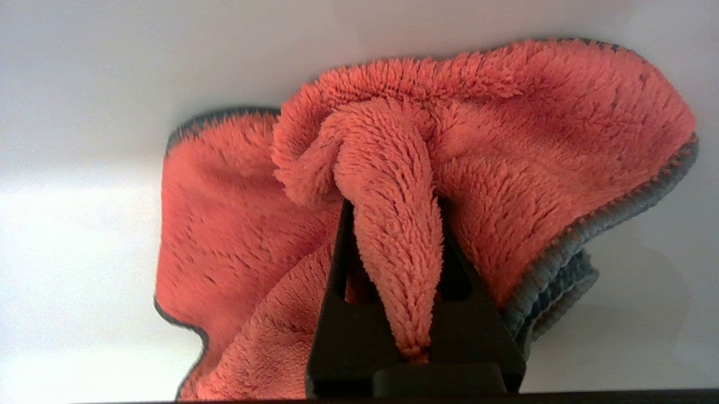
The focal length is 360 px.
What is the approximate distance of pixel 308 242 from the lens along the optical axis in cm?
12.7
